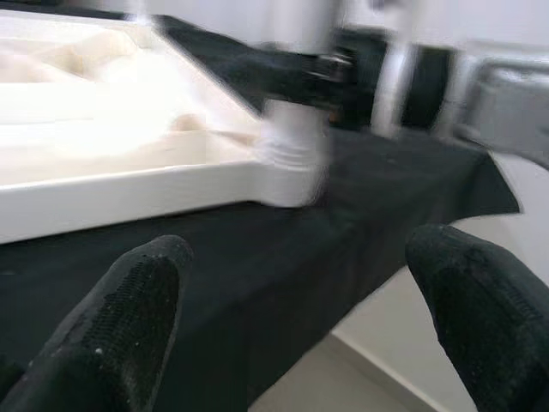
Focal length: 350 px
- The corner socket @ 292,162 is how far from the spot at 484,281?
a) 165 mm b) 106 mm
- a) 165 mm
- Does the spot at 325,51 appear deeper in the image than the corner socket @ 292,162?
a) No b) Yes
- a) No
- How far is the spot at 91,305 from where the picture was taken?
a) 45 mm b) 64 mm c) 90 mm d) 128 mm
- b) 64 mm
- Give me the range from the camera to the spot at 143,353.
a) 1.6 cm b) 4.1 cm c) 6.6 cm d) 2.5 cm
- c) 6.6 cm
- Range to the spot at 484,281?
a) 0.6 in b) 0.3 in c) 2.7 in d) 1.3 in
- c) 2.7 in
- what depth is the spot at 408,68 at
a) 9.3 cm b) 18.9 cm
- b) 18.9 cm
